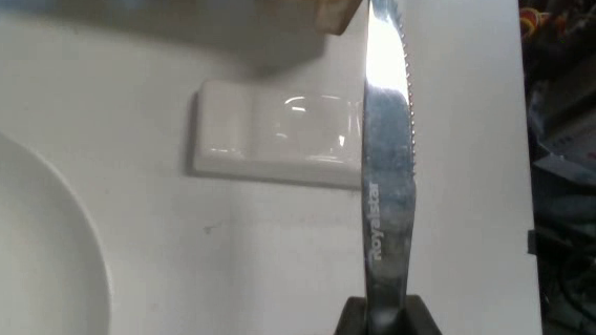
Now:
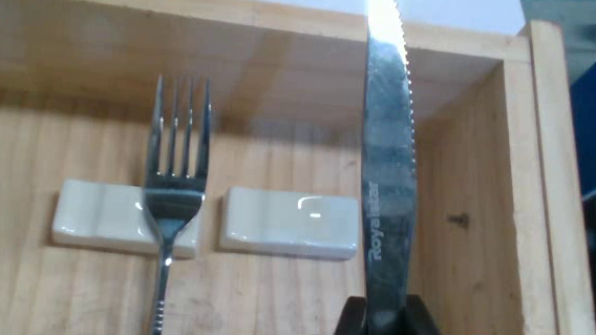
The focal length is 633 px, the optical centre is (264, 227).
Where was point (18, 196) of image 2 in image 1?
out of view
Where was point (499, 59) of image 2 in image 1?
out of view
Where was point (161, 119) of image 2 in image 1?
out of view
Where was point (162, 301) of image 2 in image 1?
out of view
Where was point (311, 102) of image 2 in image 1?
out of view
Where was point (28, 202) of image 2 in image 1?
out of view
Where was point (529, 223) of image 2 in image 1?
out of view
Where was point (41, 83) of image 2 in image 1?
out of view
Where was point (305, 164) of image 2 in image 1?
out of view
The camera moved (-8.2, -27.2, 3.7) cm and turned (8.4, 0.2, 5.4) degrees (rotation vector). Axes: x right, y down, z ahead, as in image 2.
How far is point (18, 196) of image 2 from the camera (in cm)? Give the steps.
In image 1: out of view, so can't triangulate
Depth: about 34.5 cm
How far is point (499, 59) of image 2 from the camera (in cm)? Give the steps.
In image 1: out of view, so can't triangulate
Depth: about 31.7 cm
